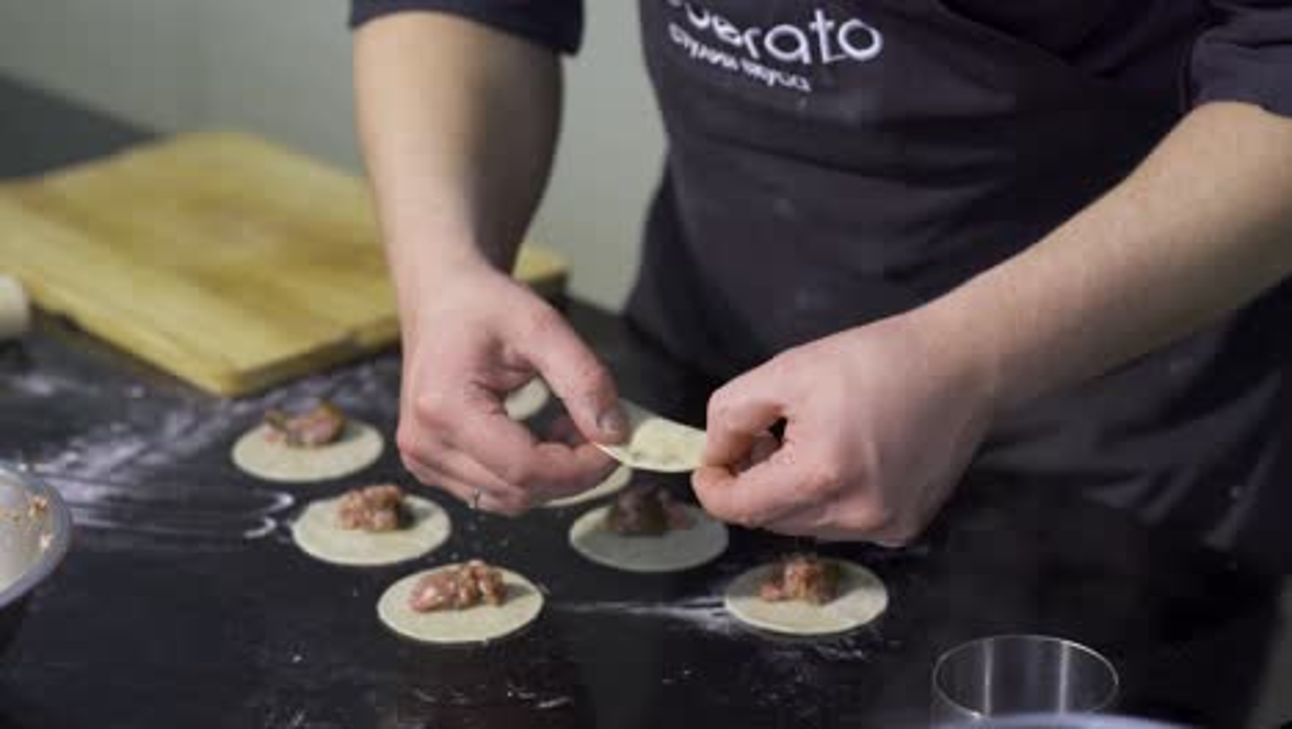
Lengthwise, the dough disc with filling at (462, 619) comes in at around 0.08 m.
In this image, the depth of the dough disc with filling at (462, 619) is roughly 1.44 m.
The longest side of the dumpling wrapper at (804, 614) is approximately 0.08 m.
